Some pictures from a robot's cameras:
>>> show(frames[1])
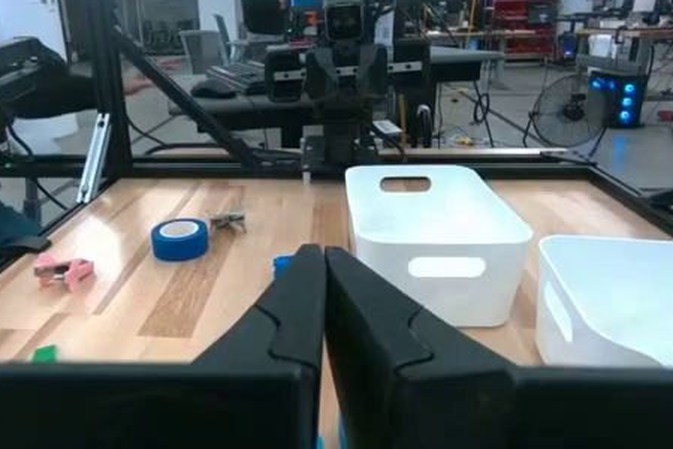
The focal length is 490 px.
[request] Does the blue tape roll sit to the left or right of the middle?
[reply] Left.
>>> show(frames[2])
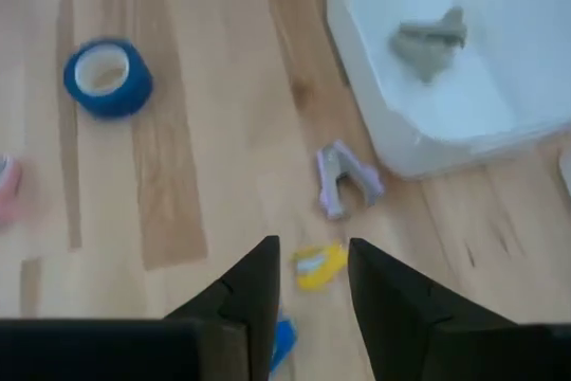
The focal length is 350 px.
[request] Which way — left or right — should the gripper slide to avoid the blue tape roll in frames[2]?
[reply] Right.
